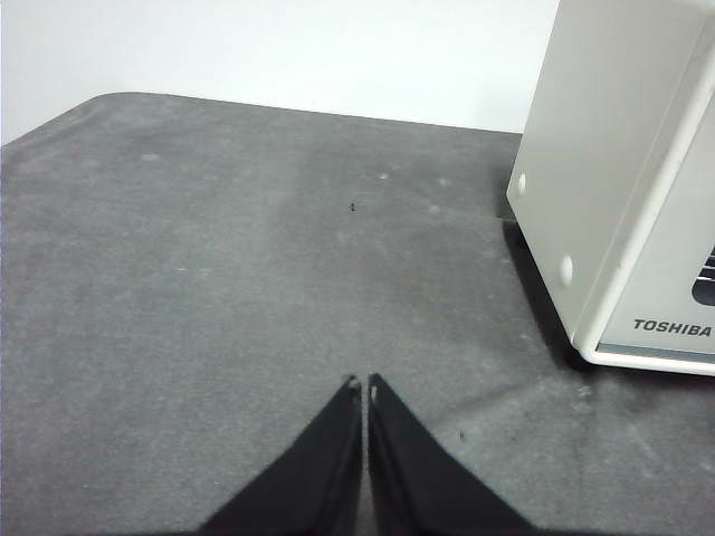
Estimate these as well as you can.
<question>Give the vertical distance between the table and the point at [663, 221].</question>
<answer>10.9 centimetres</answer>
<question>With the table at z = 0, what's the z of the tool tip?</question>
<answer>11.2 centimetres</answer>
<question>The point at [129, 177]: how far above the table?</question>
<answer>0.0 centimetres</answer>
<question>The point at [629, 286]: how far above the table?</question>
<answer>7.3 centimetres</answer>
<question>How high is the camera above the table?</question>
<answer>20.4 centimetres</answer>
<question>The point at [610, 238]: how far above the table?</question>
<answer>9.3 centimetres</answer>
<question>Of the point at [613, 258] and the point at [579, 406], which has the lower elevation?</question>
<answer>the point at [579, 406]</answer>
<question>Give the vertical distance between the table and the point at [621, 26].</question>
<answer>17.8 centimetres</answer>
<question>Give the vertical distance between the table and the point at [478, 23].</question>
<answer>12.8 centimetres</answer>
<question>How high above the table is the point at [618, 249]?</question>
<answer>9.1 centimetres</answer>
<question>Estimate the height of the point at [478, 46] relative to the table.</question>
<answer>10.4 centimetres</answer>
